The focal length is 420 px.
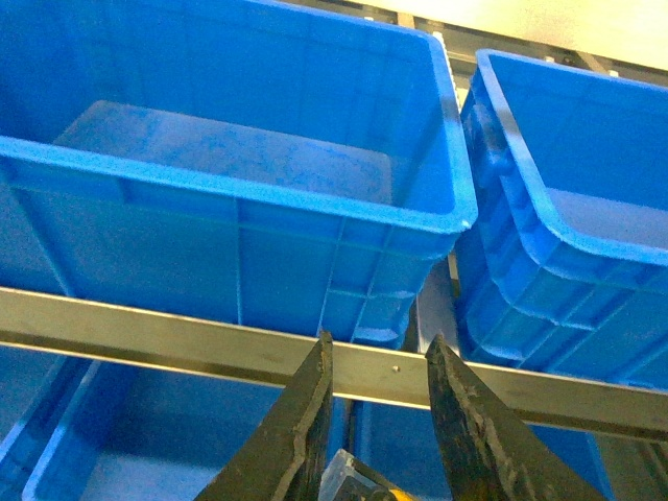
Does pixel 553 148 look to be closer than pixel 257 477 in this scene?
No

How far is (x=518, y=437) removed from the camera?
69 mm

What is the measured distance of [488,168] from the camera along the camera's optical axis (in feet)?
1.117

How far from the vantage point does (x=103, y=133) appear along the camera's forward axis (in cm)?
50.0

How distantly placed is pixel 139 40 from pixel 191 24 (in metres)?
0.069

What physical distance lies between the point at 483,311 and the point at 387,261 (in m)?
0.121

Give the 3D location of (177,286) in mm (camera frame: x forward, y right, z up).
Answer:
(308, -122, -19)

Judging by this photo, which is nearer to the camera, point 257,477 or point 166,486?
point 257,477

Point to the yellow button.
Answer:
(380, 496)

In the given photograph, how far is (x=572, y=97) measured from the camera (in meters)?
0.494

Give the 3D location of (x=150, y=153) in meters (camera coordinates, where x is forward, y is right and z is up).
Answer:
(0.491, -0.227, 0.127)

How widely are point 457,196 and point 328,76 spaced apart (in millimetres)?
301

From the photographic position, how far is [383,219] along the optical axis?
0.782ft

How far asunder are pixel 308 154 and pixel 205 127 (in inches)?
5.44

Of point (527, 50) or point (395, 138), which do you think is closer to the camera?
point (395, 138)

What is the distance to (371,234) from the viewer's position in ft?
0.835

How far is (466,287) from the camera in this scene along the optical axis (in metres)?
0.391

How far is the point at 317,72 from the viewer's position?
0.489 meters
